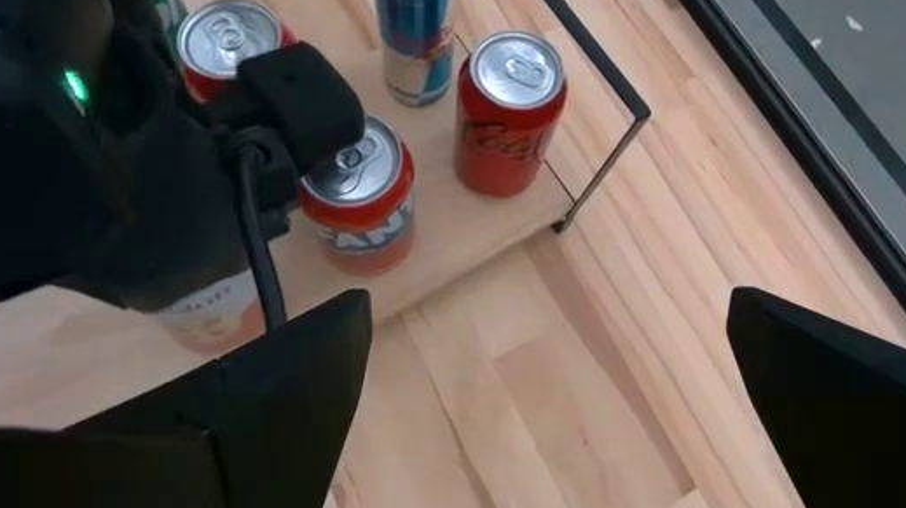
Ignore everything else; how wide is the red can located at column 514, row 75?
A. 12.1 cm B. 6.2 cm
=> B
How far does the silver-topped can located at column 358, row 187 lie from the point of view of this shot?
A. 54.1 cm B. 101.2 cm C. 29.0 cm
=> C
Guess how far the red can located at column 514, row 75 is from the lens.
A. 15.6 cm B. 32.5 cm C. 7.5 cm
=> B
